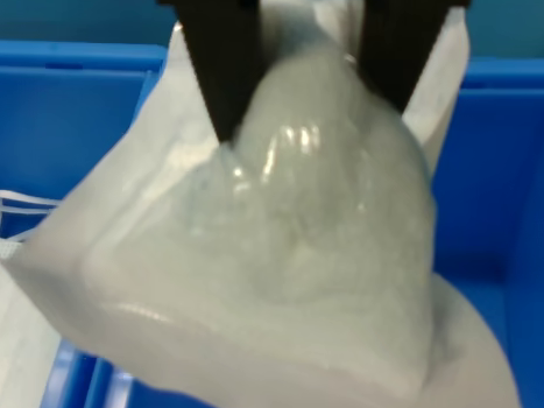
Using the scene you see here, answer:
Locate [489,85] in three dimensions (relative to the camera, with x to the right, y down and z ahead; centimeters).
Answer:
(7.7, -4.2, 25.6)

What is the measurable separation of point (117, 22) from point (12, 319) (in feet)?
0.686

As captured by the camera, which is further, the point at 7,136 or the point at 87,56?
the point at 7,136

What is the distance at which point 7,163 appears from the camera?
1.112 feet

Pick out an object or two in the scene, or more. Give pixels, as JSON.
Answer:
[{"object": "cotton packet", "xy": [273, 261]}]

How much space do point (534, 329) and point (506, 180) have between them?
0.198 feet

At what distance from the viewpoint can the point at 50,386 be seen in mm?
204

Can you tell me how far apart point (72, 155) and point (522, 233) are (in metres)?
0.200

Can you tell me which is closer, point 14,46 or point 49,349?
point 14,46

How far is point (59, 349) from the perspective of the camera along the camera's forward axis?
8.27 inches

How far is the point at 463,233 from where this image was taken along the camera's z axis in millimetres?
331

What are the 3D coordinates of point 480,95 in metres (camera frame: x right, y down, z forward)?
(0.074, -0.039, 0.256)

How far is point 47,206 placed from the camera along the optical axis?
1.183ft

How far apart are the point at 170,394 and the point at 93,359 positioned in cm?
5.3

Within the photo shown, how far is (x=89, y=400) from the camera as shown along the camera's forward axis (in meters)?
0.206

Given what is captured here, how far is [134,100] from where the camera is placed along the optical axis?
0.286 m

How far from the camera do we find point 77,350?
0.680 feet
